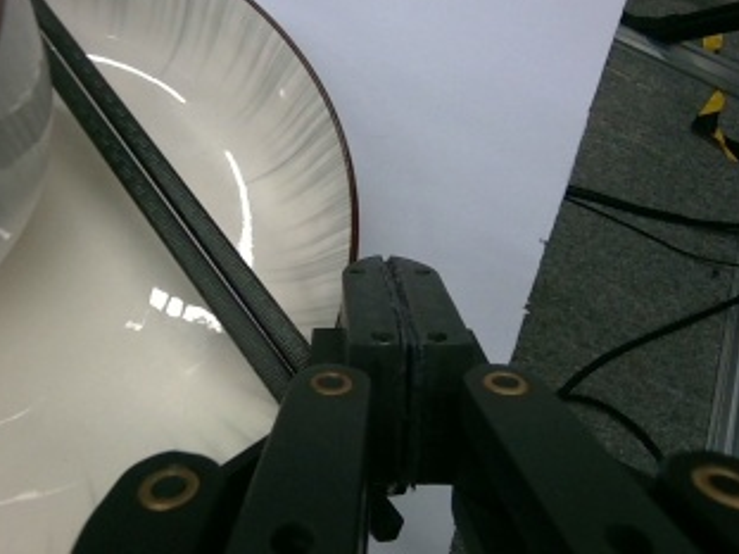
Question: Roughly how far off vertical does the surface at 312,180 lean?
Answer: 35 degrees.

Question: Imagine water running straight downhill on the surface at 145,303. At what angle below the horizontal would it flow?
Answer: 2 degrees.

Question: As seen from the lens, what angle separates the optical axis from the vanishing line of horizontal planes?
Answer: 68 degrees.

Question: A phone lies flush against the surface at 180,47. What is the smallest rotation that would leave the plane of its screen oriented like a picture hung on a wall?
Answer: 44 degrees.

